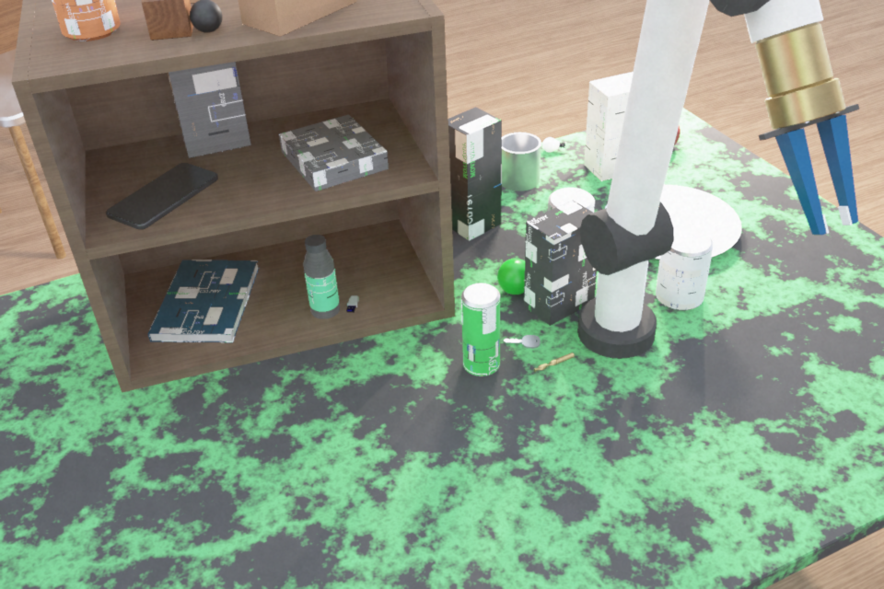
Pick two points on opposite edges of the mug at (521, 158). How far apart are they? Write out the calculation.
Physical size ≈ 11.3 cm
Edge pixels: (521, 132), (521, 190)
Size in pixels = 190 − 132 = 58 px
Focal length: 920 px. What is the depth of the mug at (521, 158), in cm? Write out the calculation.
Depth = focal length × physical size / size in pixels = 920 × 11.3 / 58 = 179.2 cm
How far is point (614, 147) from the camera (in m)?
1.683
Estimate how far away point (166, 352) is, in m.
1.360
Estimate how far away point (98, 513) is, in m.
1.149
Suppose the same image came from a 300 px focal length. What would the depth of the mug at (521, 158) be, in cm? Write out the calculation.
Depth = focal length × physical size / size in pixels = 300 × 11.3 / 58 = 58.4 cm
